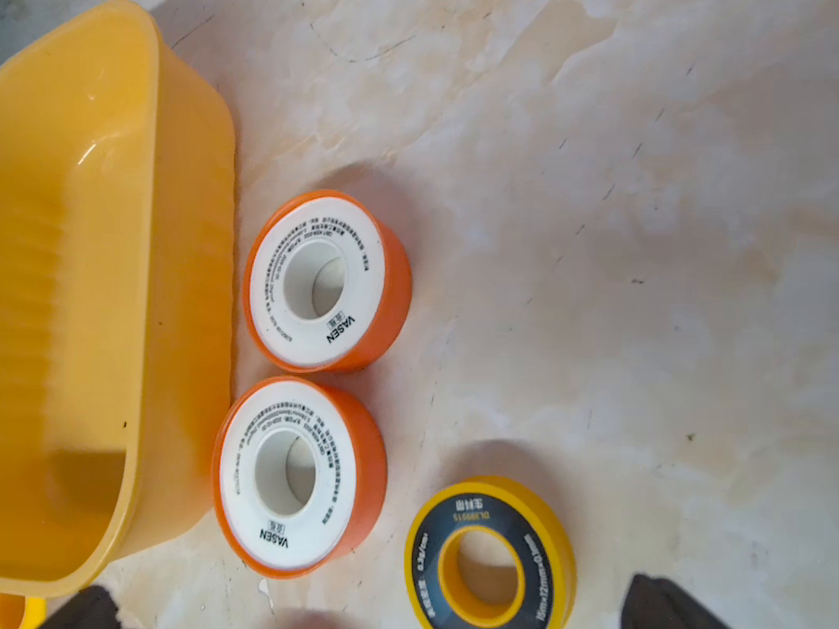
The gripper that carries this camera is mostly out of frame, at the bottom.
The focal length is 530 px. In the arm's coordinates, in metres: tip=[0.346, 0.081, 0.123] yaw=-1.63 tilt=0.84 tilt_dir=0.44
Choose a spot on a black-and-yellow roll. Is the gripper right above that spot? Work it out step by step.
Black-and-yellow roll: at (545, 565)
Going straight down, the gripper lands at: (515, 543)
Offset right in the image ≈ 0.009 m
Offset up in the image ≈ -0.005 m
Image right, in the arm's axes = (cos(yaw), sin(yaw)) = (cos(-1.63), sin(-1.63)) = (-0.059, -0.998)
Image up, in the arm's axes = (-sin(yaw), cos(yaw)) = (0.998, -0.059)
Move = offset right × image right + offset up × image up = 0.009 × (-0.059, -0.998) + (-0.005) × (0.998, -0.059) = (-0.006, -0.009) m
New position = tip + move = (0.346, 0.081) + (-0.006, -0.009) = (0.340, 0.072) m
Length of the move = √((-0.006)² + (-0.009)²) = 0.011 m
Lined up (within 0.02 m)? 0.011 < 0.02, so yes
